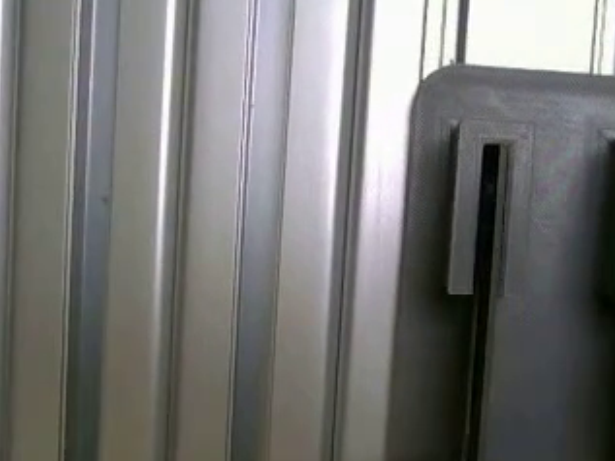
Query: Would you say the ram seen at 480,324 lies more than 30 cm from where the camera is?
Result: no
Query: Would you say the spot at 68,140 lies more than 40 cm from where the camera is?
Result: no
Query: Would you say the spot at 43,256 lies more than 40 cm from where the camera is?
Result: no
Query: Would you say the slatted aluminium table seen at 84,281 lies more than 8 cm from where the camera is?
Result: yes
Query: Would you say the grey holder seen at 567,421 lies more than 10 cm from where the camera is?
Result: yes
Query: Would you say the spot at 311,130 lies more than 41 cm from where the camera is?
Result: no
